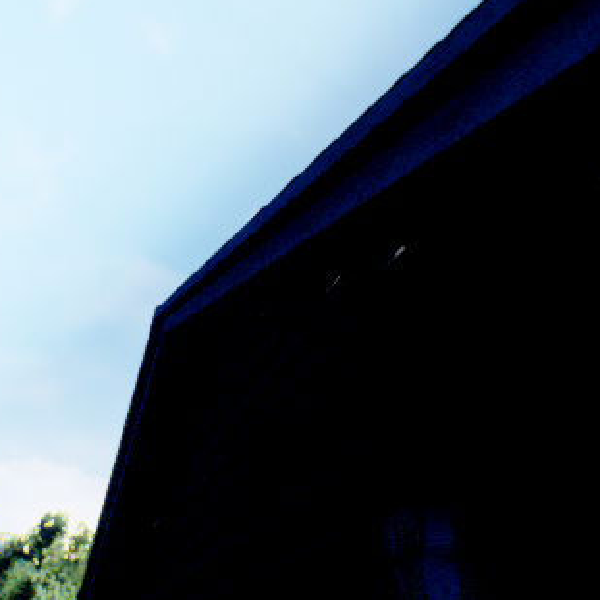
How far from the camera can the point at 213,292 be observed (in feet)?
12.0

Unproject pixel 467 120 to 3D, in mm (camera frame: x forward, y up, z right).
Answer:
(1440, 411, 381)

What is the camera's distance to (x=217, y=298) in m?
3.53

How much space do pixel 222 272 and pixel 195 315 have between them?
0.80 m

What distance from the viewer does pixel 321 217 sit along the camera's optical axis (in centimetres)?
220

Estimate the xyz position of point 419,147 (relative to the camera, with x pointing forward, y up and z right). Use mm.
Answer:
(1628, 396, 307)

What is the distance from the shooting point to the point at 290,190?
90.7 inches

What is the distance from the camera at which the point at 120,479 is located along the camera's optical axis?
631 centimetres

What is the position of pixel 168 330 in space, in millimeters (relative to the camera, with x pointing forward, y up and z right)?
(5003, -252, -1082)

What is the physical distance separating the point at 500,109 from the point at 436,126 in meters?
0.25

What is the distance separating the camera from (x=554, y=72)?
3.92 ft

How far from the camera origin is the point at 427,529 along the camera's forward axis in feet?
7.29

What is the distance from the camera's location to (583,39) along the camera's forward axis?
114 centimetres

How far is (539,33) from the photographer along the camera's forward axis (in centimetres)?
126
